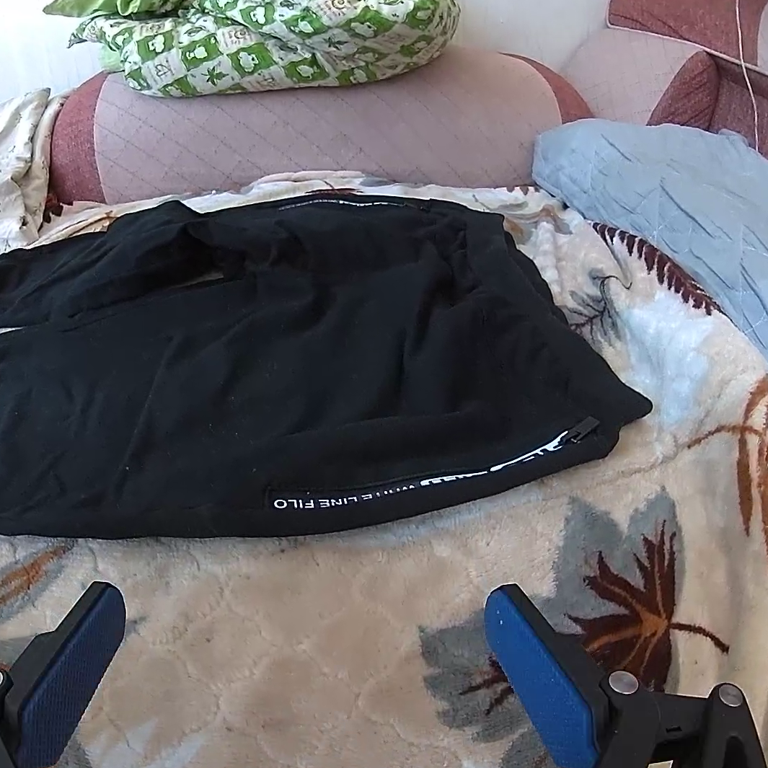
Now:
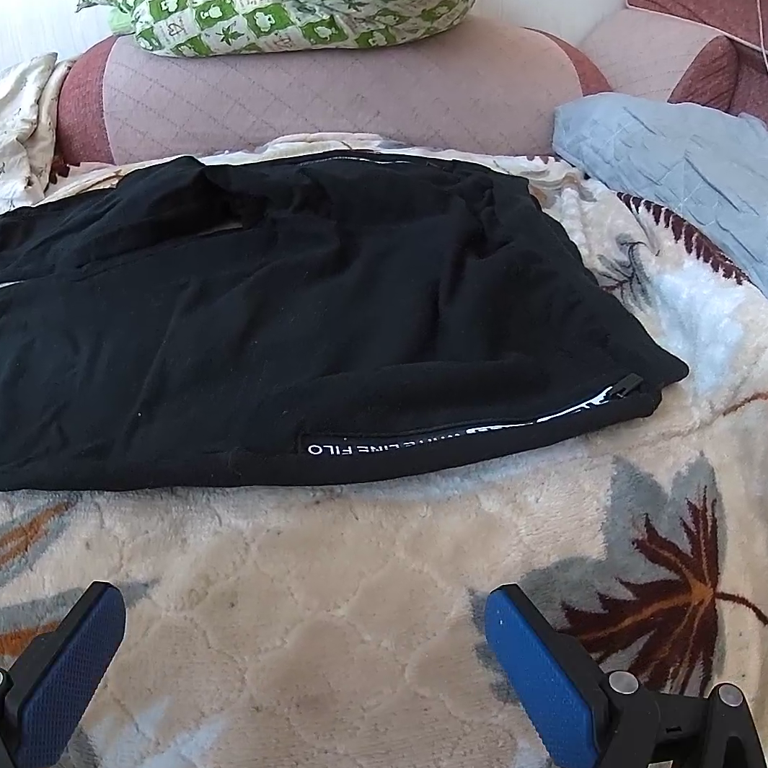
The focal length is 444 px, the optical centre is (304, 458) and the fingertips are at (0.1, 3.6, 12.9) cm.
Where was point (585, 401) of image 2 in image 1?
[540, 447]
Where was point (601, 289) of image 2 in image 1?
[569, 328]
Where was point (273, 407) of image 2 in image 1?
[248, 462]
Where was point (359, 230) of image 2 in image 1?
[334, 280]
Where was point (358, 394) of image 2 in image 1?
[324, 449]
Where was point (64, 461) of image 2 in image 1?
[61, 509]
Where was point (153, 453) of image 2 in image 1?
[140, 505]
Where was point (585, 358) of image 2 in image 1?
[545, 402]
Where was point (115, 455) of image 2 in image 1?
[107, 506]
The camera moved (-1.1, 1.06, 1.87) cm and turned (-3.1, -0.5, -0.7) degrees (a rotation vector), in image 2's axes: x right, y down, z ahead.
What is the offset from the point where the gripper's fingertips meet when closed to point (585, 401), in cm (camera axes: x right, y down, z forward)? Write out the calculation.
Same point in image 1: (540, 447)
Lens distortion: too large to triangulate
Depth by eye ≈ 15.9 cm
Right of the camera ≈ 11.9 cm
Down from the camera ≈ -2.4 cm
From the fingertips = (right, down, depth) − fingertips = (11.9, -2.4, 15.9) − (0.1, 3.6, 12.9) = (11.8, -6.0, 3.0) cm
Between the fingers? no
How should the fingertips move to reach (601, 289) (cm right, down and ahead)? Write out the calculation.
Same point in image 1: (569, 328)
Lens distortion: too large to triangulate
Depth by eye ≈ 21.2 cm
Right of the camera ≈ 18.1 cm
Down from the camera ≈ -10.3 cm
From the fingertips = (right, down, depth) − fingertips = (18.1, -10.3, 21.2) − (0.1, 3.6, 12.9) = (18.0, -13.9, 8.3) cm
Between the fingers? no
